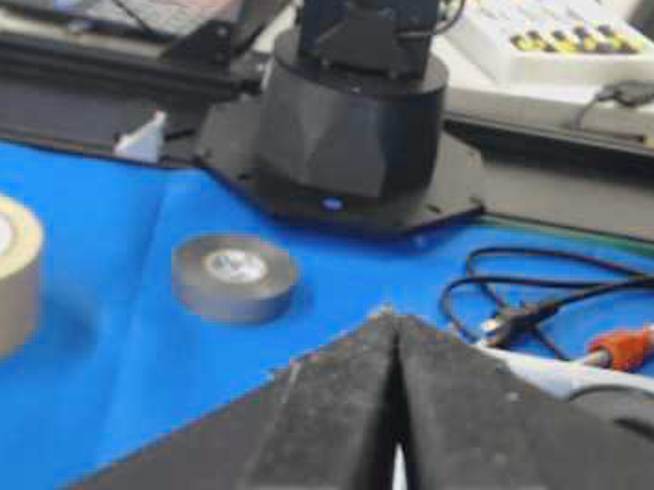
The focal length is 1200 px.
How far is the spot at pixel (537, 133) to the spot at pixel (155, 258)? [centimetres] Close to 35.1 centimetres.
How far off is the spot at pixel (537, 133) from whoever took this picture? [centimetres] Roughly 91.3 centimetres from the viewpoint.
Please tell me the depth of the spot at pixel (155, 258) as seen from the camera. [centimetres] The depth is 69.5 centimetres.
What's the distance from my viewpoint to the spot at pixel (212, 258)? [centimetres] Maybe 67.1 centimetres.
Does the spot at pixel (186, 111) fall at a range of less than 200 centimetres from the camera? yes
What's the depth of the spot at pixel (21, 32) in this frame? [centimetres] Depth: 101.0 centimetres.
